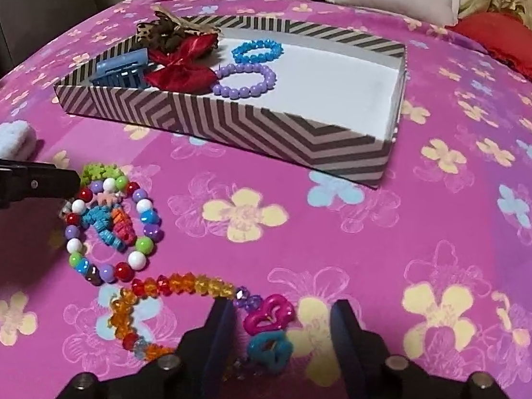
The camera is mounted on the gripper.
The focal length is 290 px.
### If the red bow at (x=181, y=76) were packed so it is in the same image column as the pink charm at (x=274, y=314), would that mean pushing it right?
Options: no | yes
yes

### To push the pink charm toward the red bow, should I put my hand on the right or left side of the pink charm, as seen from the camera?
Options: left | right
right

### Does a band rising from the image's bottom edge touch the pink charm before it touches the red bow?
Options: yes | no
yes

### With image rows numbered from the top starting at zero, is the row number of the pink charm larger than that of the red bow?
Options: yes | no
yes

